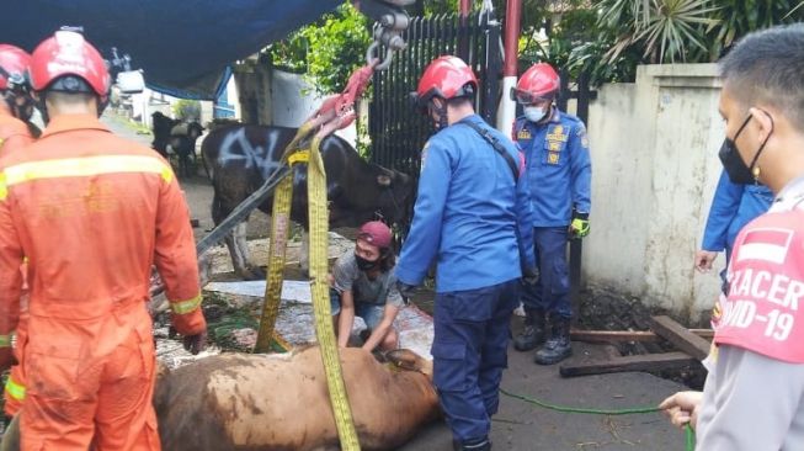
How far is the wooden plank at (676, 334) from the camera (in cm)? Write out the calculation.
Edge pixels: (651, 319), (708, 353)
Real size ≈ 42.5 cm
Size in the image = √((708 − 651)² + (353 − 319)²) = 66 px
Focal length ≈ 690 px
Depth = focal length × real size / size in the image = 690 × 42.5 / 66 = 444.3 cm
